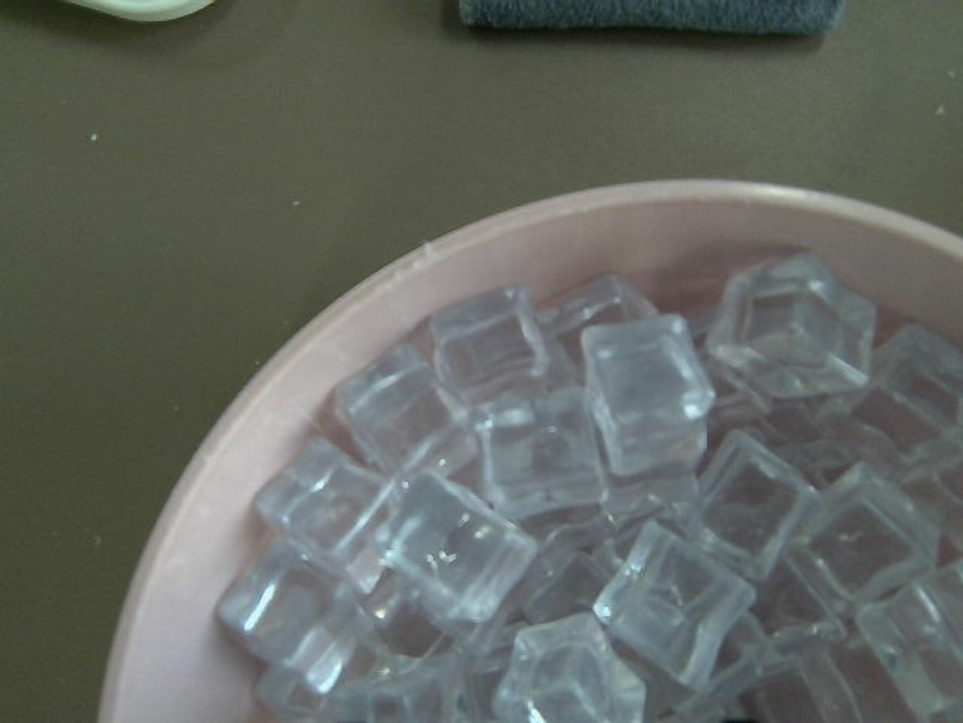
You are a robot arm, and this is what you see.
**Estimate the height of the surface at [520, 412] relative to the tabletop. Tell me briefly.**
Relative to the tabletop, the height of the surface at [520, 412] is 7.2 centimetres.

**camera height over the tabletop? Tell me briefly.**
The camera is 21.9 centimetres above the tabletop.

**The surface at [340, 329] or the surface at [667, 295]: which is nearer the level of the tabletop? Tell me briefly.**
The one that's lower is the surface at [667, 295].

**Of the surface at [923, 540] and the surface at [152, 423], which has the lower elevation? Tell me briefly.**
Of the surface at [923, 540] and the surface at [152, 423], the surface at [152, 423] is lower.

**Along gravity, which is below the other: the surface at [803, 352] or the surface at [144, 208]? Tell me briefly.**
Of the surface at [803, 352] and the surface at [144, 208], the surface at [144, 208] is lower.

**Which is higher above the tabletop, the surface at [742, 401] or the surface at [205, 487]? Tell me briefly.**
Of the surface at [742, 401] and the surface at [205, 487], the surface at [205, 487] is higher.

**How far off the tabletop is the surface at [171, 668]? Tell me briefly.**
The surface at [171, 668] is 8.7 centimetres above the tabletop.

